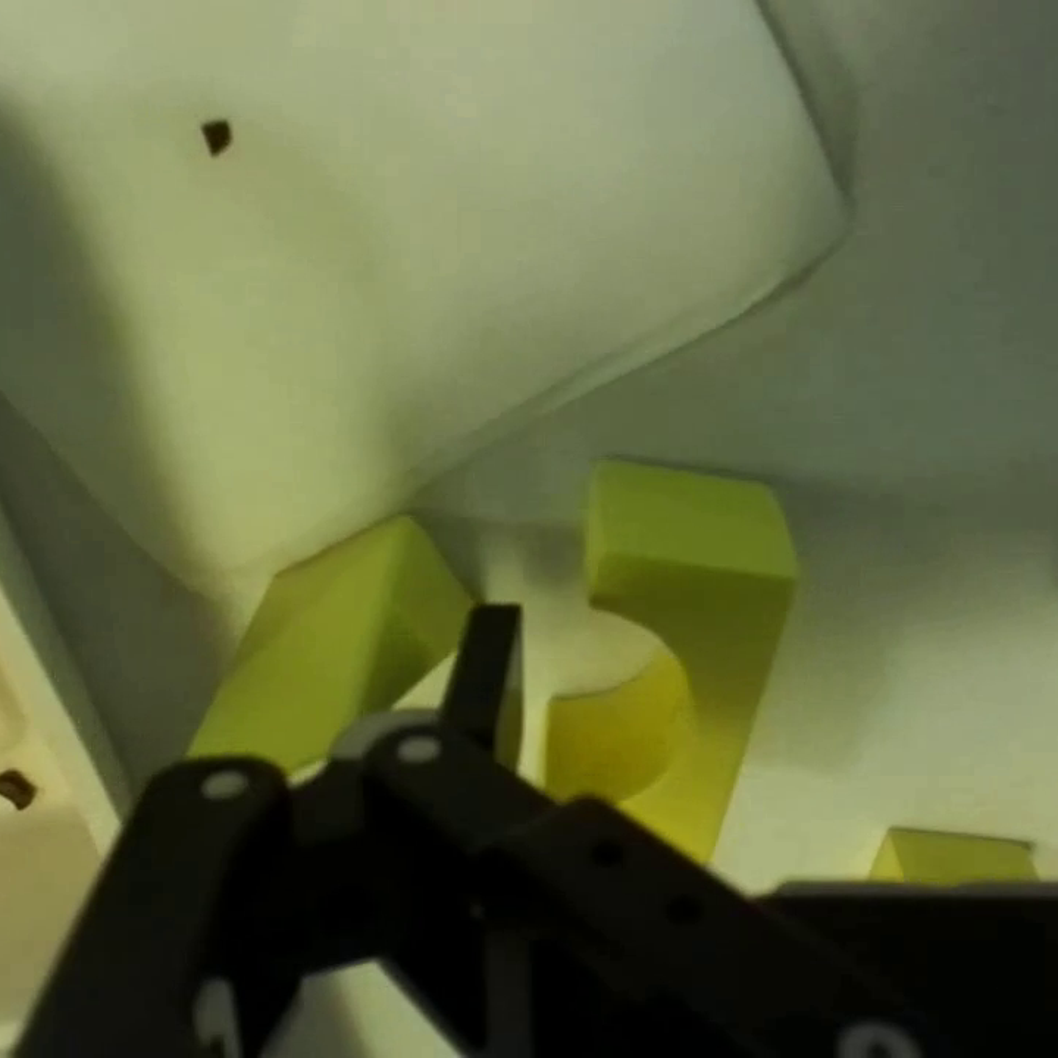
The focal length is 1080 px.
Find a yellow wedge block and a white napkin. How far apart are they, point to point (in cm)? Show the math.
Yellow wedge block: pixel (319, 648), depth ≈ 15.7 cm
White napkin: pixel (540, 191), depth ≈ 15.3 cm
Offset in the image plane ≈ 7.3 cm
Depth offset = 15.7 − 15.3 = 0.4 cm
Straight-line distance = √(offset in the image plane² + depth offset²) = √(7.3² + 0.4²) = 7.3 cm
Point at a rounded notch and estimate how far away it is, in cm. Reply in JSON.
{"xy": [739, 648], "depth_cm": 16.0}
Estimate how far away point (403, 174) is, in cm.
15.2
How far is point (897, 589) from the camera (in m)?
0.191
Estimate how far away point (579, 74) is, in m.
0.145
